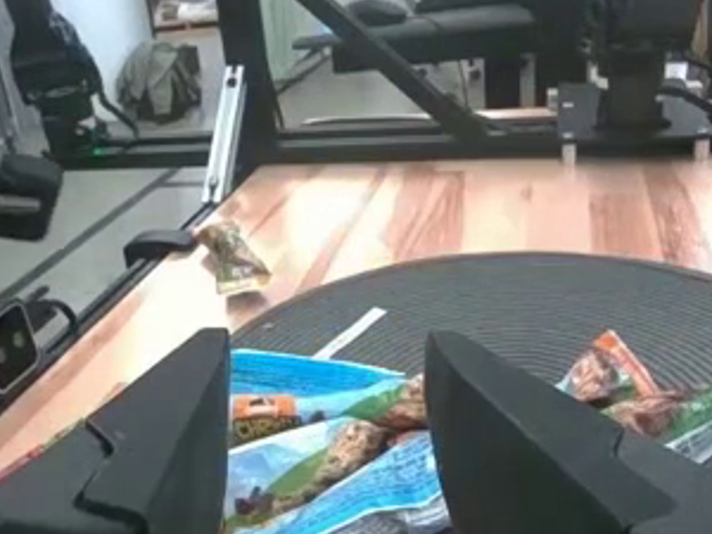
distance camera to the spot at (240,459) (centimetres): 32.7
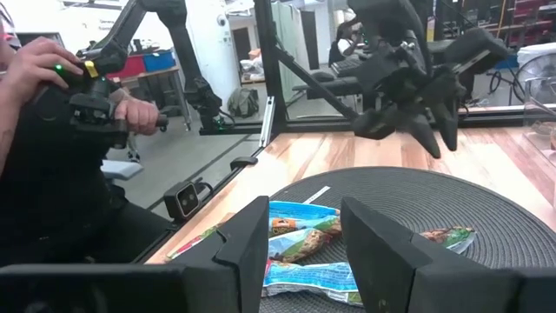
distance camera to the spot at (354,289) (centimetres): 26.4
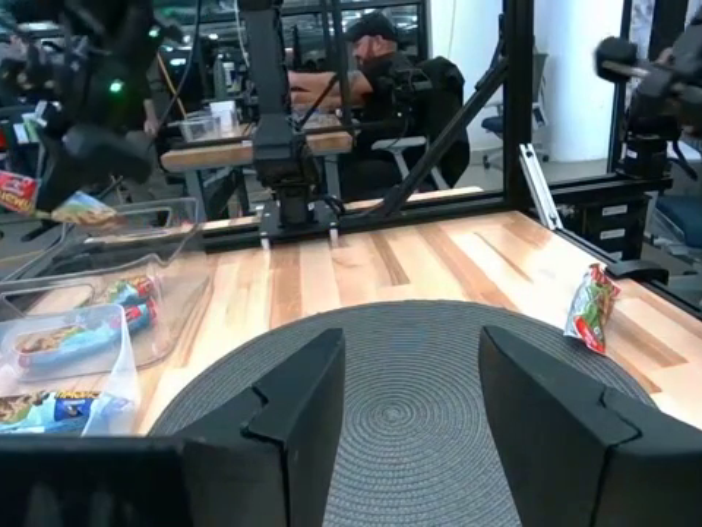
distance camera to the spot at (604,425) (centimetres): 6.1
